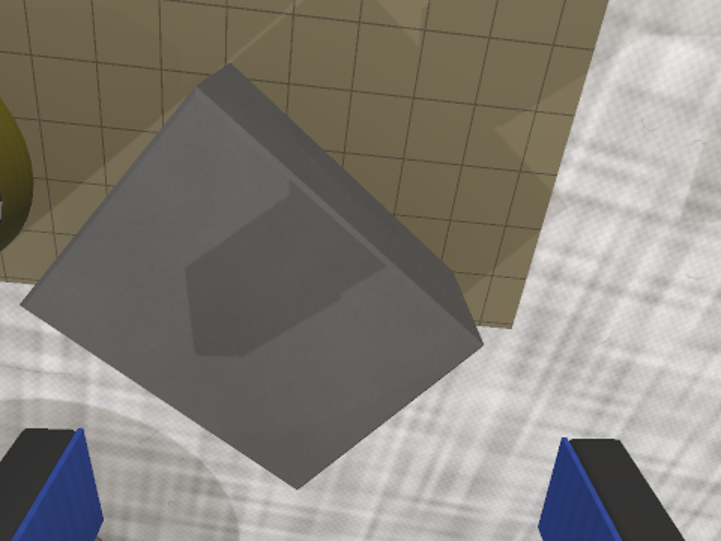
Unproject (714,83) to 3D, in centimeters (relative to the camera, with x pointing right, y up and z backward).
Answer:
(8.2, 4.3, -13.2)

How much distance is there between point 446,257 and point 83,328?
0.294 feet

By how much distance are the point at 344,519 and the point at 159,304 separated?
0.121 m

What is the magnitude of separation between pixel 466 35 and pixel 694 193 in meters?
0.072

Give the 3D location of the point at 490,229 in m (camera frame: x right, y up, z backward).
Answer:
(0.034, 0.011, -0.146)

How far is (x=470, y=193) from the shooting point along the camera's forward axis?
5.56 inches

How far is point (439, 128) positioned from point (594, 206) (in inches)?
1.80

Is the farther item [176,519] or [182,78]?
[176,519]

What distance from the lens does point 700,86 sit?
0.435 feet

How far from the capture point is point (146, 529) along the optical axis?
0.632 feet

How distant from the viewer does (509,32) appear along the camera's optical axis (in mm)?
125

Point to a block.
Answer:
[257, 286]

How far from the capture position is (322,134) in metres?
0.133

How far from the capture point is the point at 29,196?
134 millimetres

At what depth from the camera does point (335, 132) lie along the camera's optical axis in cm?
13.3

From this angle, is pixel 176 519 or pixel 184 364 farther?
pixel 176 519

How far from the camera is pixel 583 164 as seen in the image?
0.459ft
